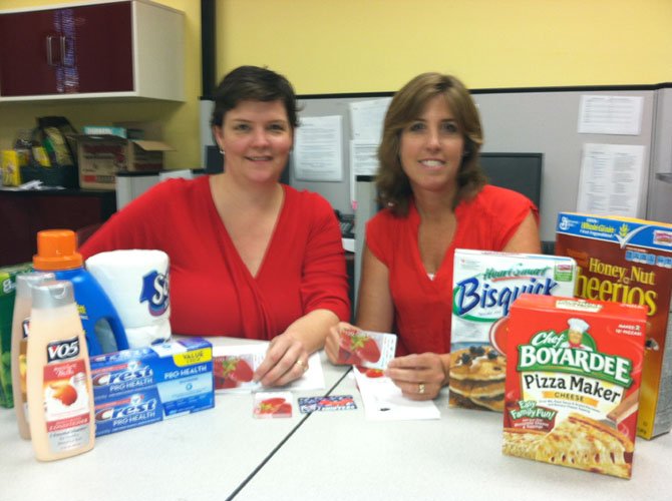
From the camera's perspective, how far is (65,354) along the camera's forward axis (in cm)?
77

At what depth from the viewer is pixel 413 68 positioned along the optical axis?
286 centimetres

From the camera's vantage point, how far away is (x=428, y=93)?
1.45 m

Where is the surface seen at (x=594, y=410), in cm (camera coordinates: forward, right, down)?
(79, 37, 23)

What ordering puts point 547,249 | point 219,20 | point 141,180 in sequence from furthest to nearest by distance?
point 219,20 → point 141,180 → point 547,249

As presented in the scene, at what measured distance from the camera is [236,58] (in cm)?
322

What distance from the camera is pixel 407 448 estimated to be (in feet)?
2.81

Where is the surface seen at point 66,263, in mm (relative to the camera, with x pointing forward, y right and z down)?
(858, -418, 19)

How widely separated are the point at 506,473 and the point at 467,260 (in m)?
0.34

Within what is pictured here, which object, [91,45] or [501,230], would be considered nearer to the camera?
[501,230]

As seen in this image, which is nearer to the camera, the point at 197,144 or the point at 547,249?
the point at 547,249

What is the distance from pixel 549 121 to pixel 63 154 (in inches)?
108

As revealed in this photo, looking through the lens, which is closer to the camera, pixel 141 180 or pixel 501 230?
pixel 501 230

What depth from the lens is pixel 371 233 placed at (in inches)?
62.0

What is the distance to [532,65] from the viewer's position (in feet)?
8.68

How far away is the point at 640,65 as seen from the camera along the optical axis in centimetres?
248

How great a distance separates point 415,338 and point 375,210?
444mm

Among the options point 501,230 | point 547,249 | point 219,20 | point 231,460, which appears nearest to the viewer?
point 231,460

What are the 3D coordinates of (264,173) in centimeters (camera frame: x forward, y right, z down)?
(152, -20, -21)

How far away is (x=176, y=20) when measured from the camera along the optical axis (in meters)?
3.16

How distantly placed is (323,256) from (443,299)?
351mm

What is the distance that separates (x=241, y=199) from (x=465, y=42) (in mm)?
1729

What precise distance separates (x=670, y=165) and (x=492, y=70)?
3.10 feet
